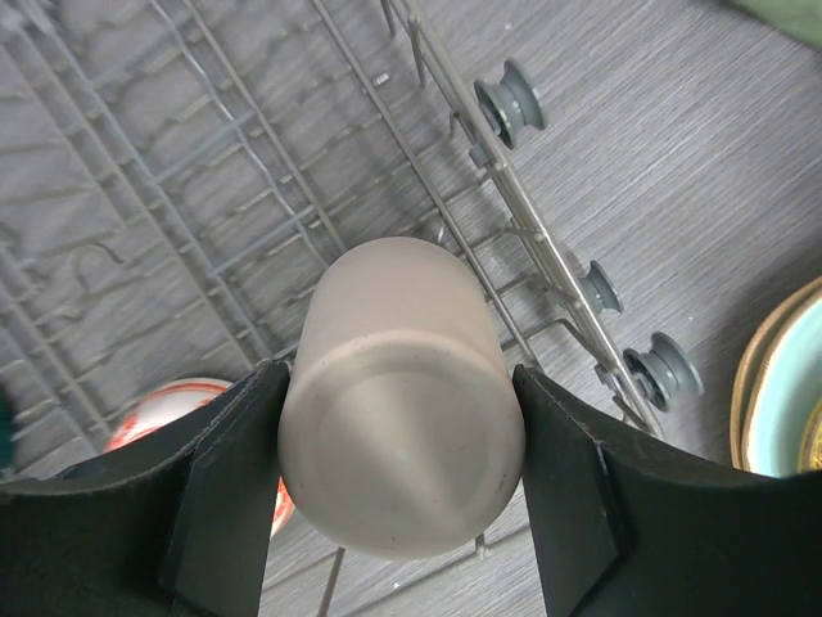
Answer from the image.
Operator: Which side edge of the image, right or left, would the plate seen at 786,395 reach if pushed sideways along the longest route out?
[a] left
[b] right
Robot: [a] left
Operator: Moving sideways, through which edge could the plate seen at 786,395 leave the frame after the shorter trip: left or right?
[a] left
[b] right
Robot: [b] right
